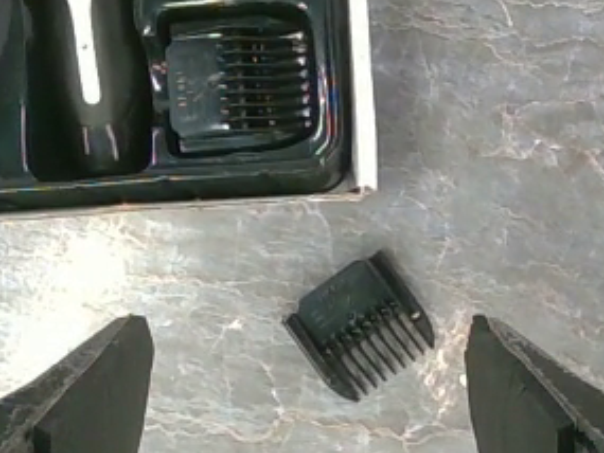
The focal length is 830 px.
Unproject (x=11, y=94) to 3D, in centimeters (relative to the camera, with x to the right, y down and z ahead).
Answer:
(-10.4, -4.8, 29.8)

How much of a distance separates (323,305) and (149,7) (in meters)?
0.133

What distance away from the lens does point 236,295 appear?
34.6 centimetres

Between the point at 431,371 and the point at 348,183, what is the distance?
9.8 cm

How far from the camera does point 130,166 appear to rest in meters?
0.309

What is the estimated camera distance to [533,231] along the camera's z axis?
33.8cm

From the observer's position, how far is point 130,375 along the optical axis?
5.32 inches

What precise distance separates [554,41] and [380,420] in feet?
0.562

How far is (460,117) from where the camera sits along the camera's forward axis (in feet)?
1.111

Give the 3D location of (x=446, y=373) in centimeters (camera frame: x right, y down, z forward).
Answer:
(5.9, 6.1, 34.1)

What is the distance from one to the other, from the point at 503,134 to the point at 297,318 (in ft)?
0.370

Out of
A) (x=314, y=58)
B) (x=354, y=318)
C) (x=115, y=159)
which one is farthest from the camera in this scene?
(x=354, y=318)

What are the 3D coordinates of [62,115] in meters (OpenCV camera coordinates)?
(-0.089, -0.041, 0.308)

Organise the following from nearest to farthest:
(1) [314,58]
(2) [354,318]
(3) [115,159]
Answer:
(1) [314,58], (3) [115,159], (2) [354,318]

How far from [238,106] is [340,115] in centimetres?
3.8

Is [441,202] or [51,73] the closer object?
[51,73]

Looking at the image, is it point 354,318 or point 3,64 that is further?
point 354,318

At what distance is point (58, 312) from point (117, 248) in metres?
0.037

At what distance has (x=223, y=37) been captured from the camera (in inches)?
11.66

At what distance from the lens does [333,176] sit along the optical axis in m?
0.290

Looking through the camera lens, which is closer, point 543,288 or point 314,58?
point 314,58

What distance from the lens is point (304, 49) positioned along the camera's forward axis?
0.955ft

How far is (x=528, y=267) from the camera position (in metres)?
0.338
